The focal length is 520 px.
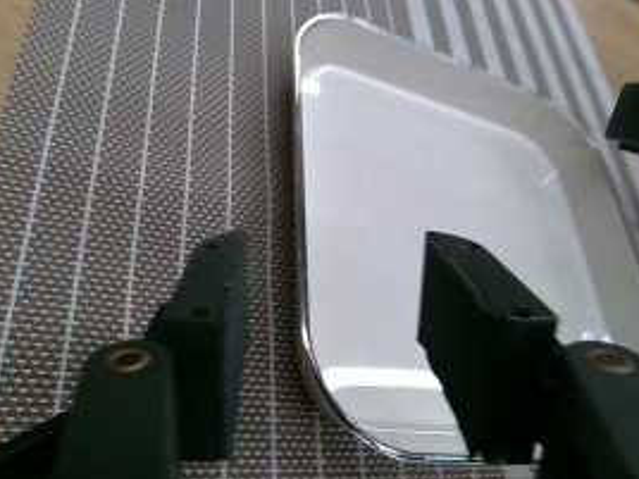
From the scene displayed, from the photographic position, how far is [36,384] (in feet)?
0.35

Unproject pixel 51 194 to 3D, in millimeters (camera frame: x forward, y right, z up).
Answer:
(127, -68, 11)

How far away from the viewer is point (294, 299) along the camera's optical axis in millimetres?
148

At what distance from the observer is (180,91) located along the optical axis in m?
0.16

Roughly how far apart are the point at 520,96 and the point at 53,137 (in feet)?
0.63

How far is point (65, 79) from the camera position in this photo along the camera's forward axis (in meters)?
0.14

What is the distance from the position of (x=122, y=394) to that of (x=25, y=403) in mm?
62

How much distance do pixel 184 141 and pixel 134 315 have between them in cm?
5.7

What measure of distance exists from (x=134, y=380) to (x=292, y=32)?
0.555ft

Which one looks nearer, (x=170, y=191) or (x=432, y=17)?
(x=170, y=191)

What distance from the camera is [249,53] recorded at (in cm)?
18.4

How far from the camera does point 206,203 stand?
0.15m

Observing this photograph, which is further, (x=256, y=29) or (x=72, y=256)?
(x=256, y=29)

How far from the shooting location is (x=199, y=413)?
0.248ft

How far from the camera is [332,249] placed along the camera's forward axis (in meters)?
0.16

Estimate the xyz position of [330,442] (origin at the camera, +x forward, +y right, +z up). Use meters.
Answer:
(0.134, 0.003, -0.053)

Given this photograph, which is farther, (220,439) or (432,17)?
(432,17)

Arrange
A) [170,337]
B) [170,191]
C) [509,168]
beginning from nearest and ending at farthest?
[170,337] < [170,191] < [509,168]

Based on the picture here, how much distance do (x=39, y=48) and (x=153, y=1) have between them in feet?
0.15

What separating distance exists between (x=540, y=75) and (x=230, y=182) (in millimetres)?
205

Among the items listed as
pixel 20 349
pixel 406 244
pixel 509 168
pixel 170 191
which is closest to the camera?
pixel 20 349

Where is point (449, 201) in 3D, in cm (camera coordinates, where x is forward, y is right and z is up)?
(20.0, 4.9, 1.4)

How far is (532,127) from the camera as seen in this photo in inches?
9.67
